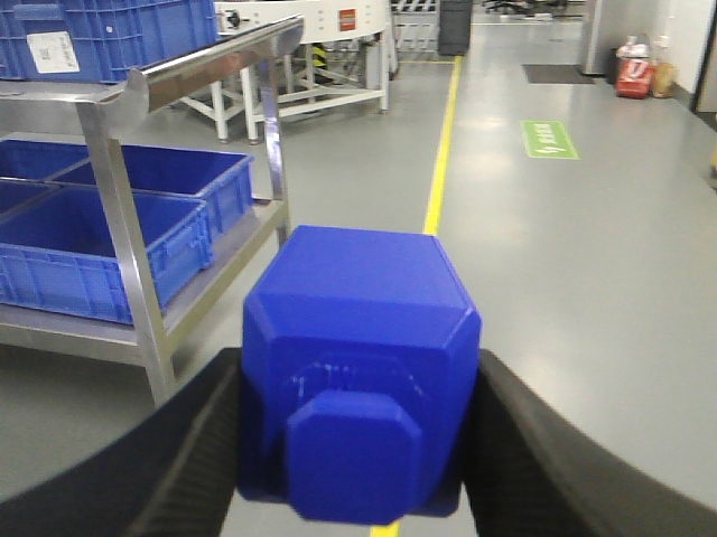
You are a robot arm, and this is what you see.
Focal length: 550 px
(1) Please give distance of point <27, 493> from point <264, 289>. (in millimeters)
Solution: 56
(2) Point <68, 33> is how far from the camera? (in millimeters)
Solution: 1049
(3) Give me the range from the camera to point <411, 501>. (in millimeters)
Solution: 103
